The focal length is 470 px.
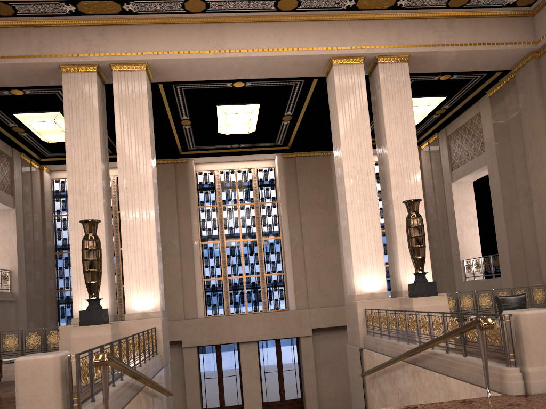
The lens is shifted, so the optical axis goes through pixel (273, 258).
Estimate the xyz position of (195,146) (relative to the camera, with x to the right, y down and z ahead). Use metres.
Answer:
(-2.63, -3.80, 15.90)

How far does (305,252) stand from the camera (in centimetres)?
1676

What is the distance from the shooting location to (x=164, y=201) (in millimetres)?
16448

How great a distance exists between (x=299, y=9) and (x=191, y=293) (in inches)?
380

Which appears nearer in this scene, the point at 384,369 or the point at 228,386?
the point at 384,369

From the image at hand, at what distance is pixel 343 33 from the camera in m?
10.3

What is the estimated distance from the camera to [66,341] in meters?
9.03

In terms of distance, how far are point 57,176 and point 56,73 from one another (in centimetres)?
741

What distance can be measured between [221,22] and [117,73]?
2.45m

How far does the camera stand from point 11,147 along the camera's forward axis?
1418 centimetres

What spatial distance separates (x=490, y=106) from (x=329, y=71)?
5.21 meters

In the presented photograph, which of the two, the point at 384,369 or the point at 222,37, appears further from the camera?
the point at 222,37

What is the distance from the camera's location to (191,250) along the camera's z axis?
16.4 metres

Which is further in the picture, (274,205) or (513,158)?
(274,205)

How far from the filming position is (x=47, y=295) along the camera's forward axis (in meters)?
15.7

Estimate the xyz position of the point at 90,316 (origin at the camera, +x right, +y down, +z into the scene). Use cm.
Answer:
(-310, 98, 799)

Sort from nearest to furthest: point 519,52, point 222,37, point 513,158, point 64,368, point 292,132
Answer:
point 64,368
point 222,37
point 519,52
point 513,158
point 292,132

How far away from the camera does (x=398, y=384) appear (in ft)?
25.1

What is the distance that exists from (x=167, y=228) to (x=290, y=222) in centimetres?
432

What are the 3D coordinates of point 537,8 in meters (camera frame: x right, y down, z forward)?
(5.99, -5.66, 10.62)

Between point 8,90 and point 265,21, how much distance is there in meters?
6.20

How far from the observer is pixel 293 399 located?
53.9 ft

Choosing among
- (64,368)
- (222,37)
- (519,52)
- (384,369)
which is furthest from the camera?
(519,52)
